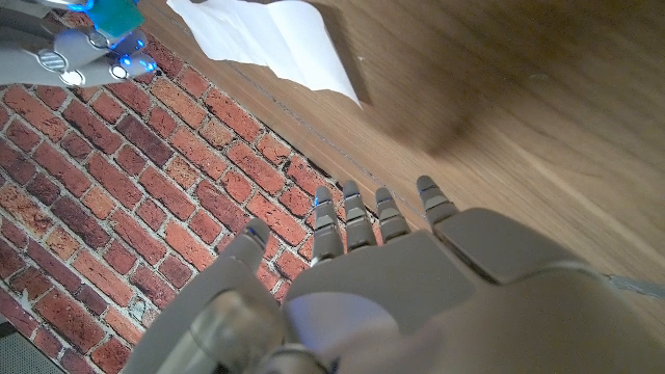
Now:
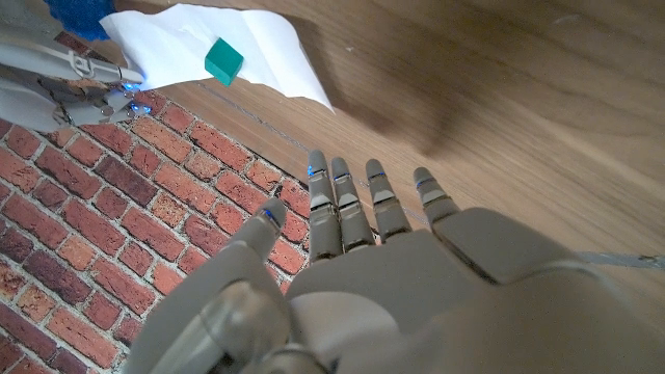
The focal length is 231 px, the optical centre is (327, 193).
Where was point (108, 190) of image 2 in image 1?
[128, 148]
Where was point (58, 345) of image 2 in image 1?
[82, 282]
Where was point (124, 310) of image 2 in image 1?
[138, 259]
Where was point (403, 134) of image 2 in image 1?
[405, 138]
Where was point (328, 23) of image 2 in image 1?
[344, 34]
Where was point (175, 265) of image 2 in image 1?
[185, 224]
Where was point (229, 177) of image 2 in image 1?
[240, 147]
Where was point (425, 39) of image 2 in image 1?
[427, 66]
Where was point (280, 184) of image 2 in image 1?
[288, 159]
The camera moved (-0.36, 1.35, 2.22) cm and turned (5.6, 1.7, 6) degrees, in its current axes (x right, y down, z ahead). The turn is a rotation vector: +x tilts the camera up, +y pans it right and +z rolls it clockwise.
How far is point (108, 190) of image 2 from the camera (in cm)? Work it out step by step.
In image 1: (128, 148)
Lens distortion: small
Without the rotation = (128, 148) rotated by (-5.6, -1.7, -6) degrees = (115, 192)
Parallax in x = 115 − 108 = 7 px, too small to triangulate
Estimated depth ≈ 62.0 cm
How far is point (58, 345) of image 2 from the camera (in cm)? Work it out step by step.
In image 1: (82, 282)
Lens distortion: small, but non-square pixels can throw off triangulation
Estimated depth ≈ 56.3 cm
